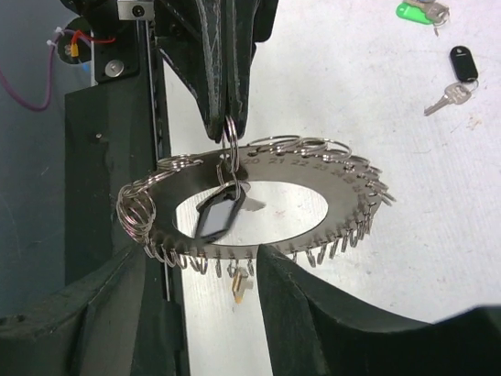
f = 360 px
Side of the gripper the small silver key at pixel (457, 94) is on (as seen in the image): right
With the dark-tagged key at pixel (219, 210) as the reference, the small silver key at pixel (457, 94) lies to the right in the picture.
The answer for where the small silver key at pixel (457, 94) is vertically in the image relative to the dark-tagged key at pixel (219, 210) is up.
